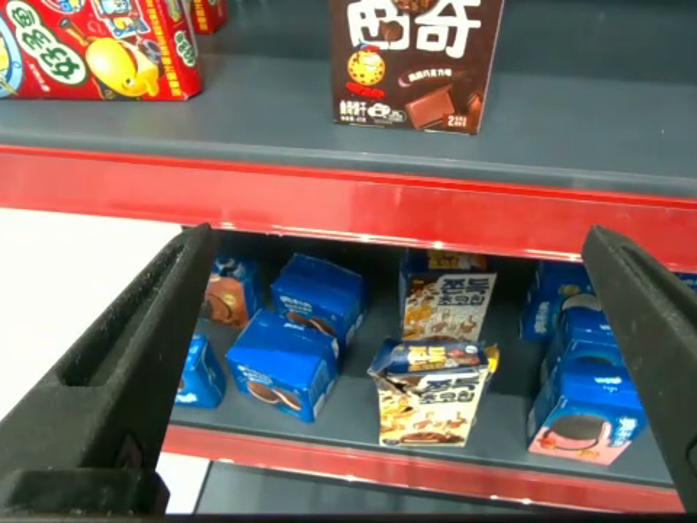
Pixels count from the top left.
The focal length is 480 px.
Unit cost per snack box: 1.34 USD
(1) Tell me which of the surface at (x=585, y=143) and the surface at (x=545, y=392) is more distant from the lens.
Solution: The surface at (x=545, y=392)
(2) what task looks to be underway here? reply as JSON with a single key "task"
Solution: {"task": "picking or arranging snack boxes on a store-style shelf"}
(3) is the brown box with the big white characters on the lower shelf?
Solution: No, it's on the upper shelf.
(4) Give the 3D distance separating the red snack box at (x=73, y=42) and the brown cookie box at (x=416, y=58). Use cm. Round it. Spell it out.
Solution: Twenty centimetres
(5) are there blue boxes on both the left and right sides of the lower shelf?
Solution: Yes, both sides.
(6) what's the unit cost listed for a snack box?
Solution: The listed unit cost is 1.34 USD per snack box.
